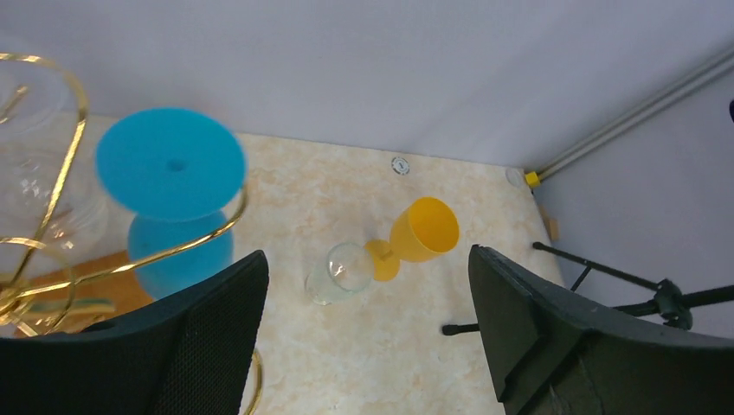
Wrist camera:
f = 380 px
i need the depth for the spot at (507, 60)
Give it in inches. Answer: About 22.9 in.
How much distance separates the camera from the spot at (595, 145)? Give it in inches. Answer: Approximately 32.6 in.
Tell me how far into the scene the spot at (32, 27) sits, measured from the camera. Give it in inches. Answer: Estimated at 16.0 in.
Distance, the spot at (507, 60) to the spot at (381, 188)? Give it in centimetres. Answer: Straight line: 30.5 cm.
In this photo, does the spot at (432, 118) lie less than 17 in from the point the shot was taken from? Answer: Nope.
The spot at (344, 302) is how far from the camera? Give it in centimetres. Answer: About 58.4 cm.
